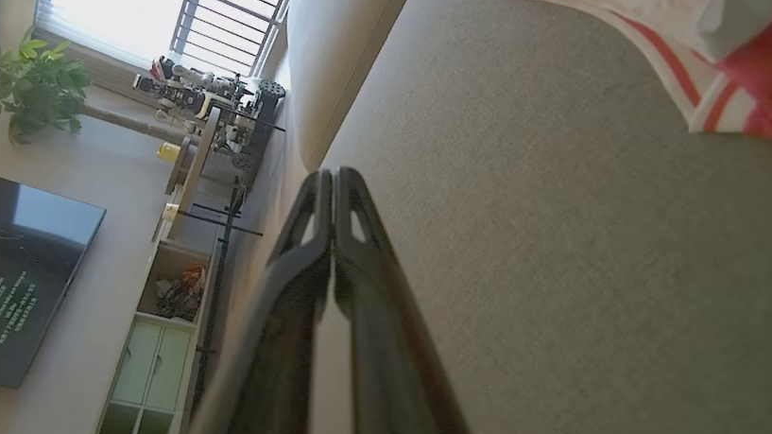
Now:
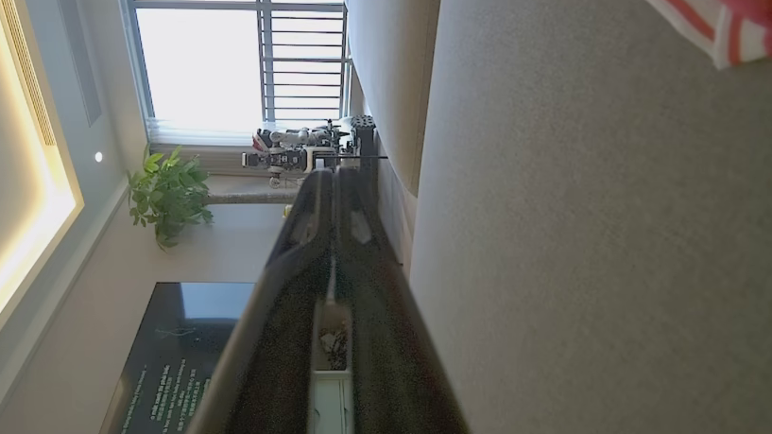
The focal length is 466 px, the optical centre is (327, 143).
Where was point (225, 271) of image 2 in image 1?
[75, 188]
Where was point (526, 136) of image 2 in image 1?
[468, 142]
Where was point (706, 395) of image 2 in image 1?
[568, 412]
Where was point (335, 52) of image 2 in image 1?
[268, 10]
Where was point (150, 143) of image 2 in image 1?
[35, 26]
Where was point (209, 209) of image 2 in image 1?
[79, 119]
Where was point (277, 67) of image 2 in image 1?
[203, 1]
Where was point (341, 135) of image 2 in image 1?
[245, 93]
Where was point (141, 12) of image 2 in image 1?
out of view
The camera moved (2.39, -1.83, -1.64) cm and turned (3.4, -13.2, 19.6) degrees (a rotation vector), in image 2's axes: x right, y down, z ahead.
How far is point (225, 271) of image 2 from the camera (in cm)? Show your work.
In image 1: (75, 188)
Lens distortion: small
With the camera's turn undone = (75, 188) rotated by (-3.4, 13.2, -19.6) degrees = (228, 270)
Shift in x = 228 - 225 = 3 px, too small to triangulate
Estimated depth: about 350.8 cm
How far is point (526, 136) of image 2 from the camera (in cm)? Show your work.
In image 1: (468, 142)
Lens distortion: small
With the camera's turn undone = (468, 142) rotated by (-3.4, 13.2, -19.6) degrees = (589, 99)
Shift in x = 589 - 526 = 63 px
Pixels from centre = 589 - 327 = 262 px
Depth = (focal length * move right - pixels from centre * move ahead) / shift = (466 * 2.39 - 262 * (-1.64)) / 63 = (1113.74 - (-429.68)) / 63 = 1543.42 / 63 = 24.5 cm
